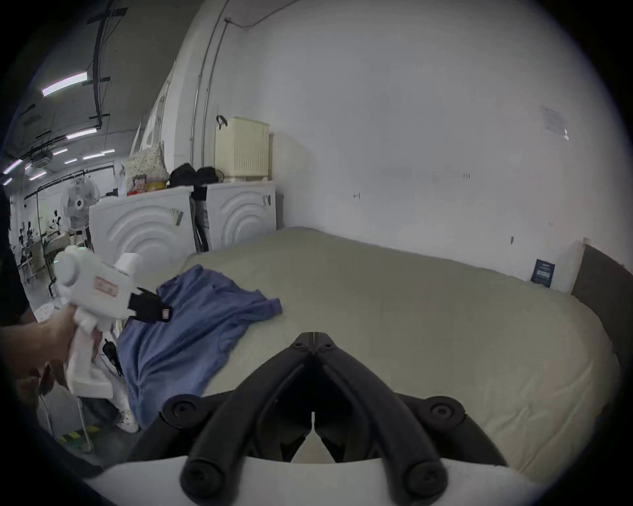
More than 10 centimeters between the camera and the surface at (207, 380)? (yes/no) Answer: Yes
More than 180 centimeters between the camera and the surface at (442, 126)? (yes/no) Answer: No
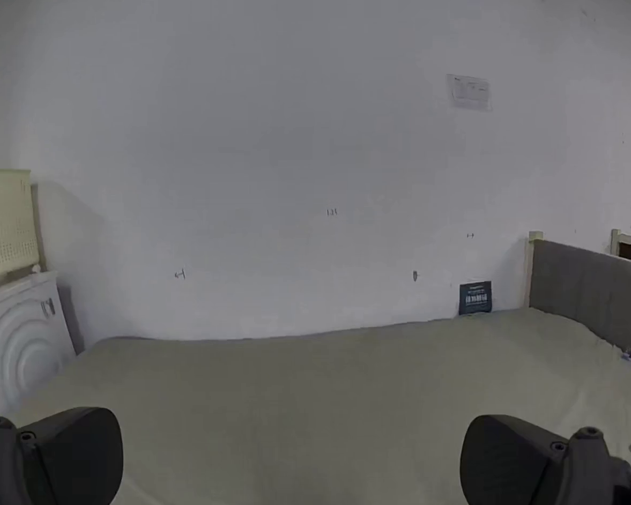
More than 83 centimeters between the camera and the surface at (60, 279)? (yes/no) Answer: Yes
More than 150 centimeters between the camera and the surface at (422, 234)? (yes/no) Answer: No
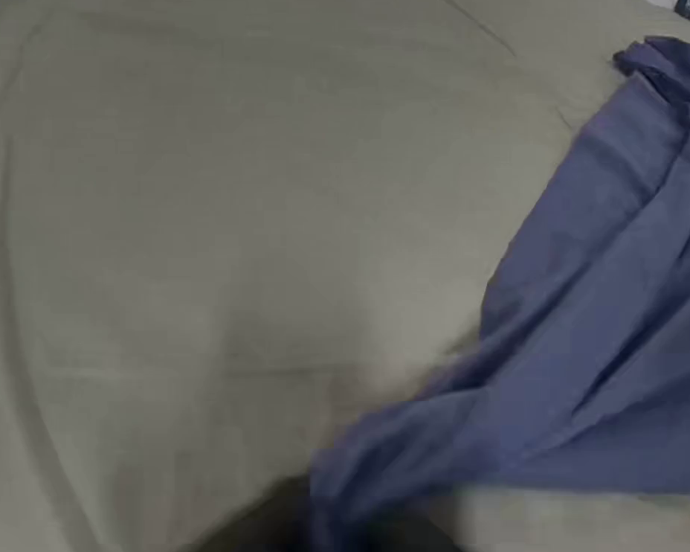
More than 10 centimeters between the camera and the surface at (568, 138)? (yes/no) Answer: Yes
More than 9 centimeters between the camera and the surface at (110, 202)? (yes/no) Answer: Yes
